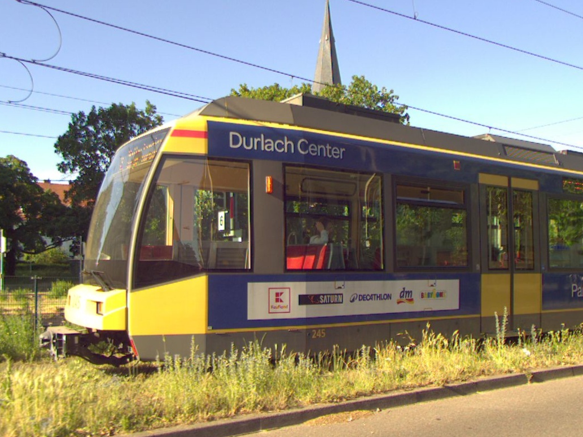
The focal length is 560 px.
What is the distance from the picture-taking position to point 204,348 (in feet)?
19.7

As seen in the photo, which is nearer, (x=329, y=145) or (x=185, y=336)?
(x=185, y=336)

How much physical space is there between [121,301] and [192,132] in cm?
195

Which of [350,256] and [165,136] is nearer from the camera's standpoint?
[165,136]

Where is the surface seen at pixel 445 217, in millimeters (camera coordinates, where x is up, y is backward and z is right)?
(6, -8417, 2204)

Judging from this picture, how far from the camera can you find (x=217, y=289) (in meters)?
6.13

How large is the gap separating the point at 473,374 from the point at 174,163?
4.88 metres

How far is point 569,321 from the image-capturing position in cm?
1020

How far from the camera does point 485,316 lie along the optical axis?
8.82 meters

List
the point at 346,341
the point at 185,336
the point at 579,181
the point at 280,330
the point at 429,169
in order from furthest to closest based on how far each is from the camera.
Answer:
1. the point at 579,181
2. the point at 429,169
3. the point at 346,341
4. the point at 280,330
5. the point at 185,336

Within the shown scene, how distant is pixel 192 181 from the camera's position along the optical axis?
851 cm

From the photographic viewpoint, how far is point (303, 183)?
31.8 ft

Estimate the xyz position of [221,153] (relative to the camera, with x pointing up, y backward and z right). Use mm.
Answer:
(705, -6265, -794)

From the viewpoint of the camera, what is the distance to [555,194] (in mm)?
10155

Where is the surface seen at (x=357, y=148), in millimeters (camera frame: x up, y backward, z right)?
(870, -7445, 840)

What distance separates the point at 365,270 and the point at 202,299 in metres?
2.35

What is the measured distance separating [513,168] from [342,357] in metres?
4.41

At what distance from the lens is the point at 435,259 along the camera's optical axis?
8.69 meters

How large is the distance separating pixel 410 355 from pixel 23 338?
482 cm

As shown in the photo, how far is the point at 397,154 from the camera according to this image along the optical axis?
788 cm

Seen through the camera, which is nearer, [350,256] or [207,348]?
[207,348]

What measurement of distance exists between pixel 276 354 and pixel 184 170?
329 centimetres

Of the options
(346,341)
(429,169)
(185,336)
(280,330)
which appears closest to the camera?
(185,336)
